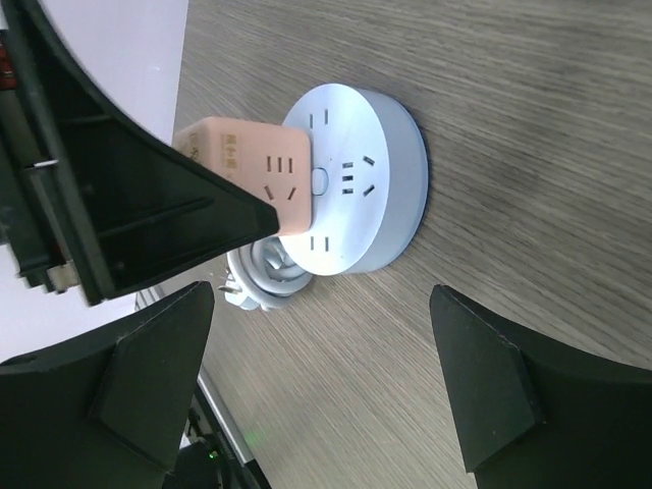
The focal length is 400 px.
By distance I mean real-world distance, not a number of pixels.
For the log: distance between the point at column 634, row 409 and the point at column 87, row 309? Tell me briefly.
=> Around 26.1 inches, point to point.
What's the range from the camera to the point at column 175, row 71? Tell me briefly.
=> Looks like 17.8 inches.
Which is the closer of the two, the point at column 504, row 172 or the point at column 87, row 309? Reply in plain English.
=> The point at column 504, row 172, by the look of it.
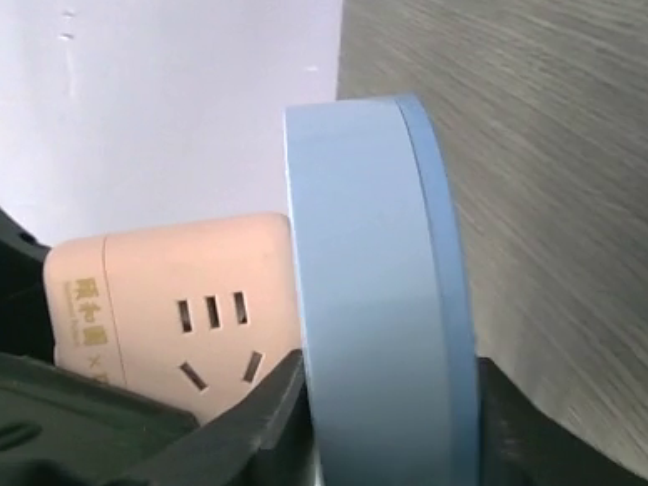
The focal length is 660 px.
For the log: distance between the point at column 253, row 313 and the point at column 29, row 393? Tell me briefly.
=> Around 1.9 inches, point to point.
What's the range from the camera to the point at column 29, row 393? Tell me briefly.
=> Looks like 5.7 inches.
Which is the closer of the two, the point at column 15, row 142 or the point at column 313, row 212? Reply in plain English.
=> The point at column 313, row 212, by the look of it.
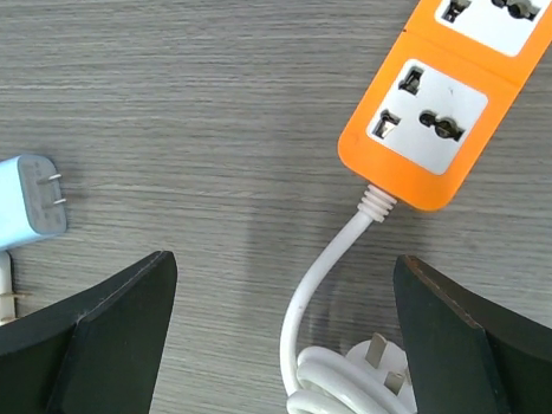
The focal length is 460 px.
For the log: distance between the point at column 171, row 0 and the point at column 112, row 342? Tell me briefly.
=> Around 7.5 inches, point to point.
What's the range from the camera to the point at column 115, row 315? Tell me briefly.
=> Looks like 4.0 inches.
Which is the closer of the two, the point at column 476, row 257 or the point at column 6, row 265? Reply in plain English.
=> The point at column 476, row 257, by the look of it.
